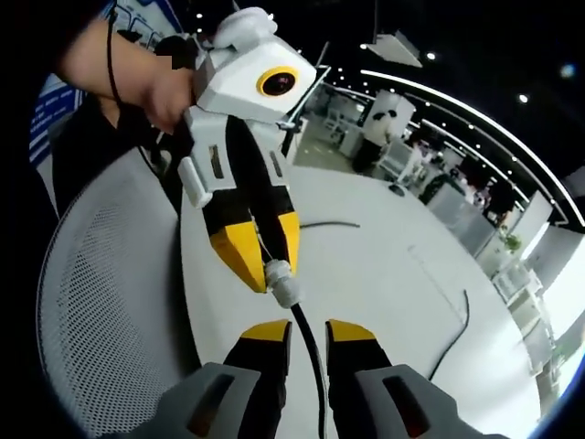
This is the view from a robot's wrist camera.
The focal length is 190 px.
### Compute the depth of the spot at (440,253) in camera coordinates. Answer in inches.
I'd say 23.6 inches.

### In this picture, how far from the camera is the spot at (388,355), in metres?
0.247 metres, roughly.

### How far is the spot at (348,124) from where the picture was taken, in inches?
159.9 inches from the camera.

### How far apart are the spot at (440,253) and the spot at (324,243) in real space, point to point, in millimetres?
I get 521 millimetres.

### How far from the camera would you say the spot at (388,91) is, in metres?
Estimated at 4.295 metres.

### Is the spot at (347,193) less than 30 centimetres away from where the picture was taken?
No.

